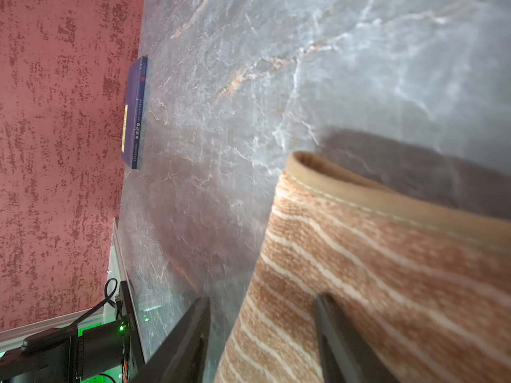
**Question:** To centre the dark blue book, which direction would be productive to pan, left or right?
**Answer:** Left

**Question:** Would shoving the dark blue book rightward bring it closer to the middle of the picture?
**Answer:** Yes

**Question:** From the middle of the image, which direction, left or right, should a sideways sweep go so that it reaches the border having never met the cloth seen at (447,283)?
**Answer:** Left

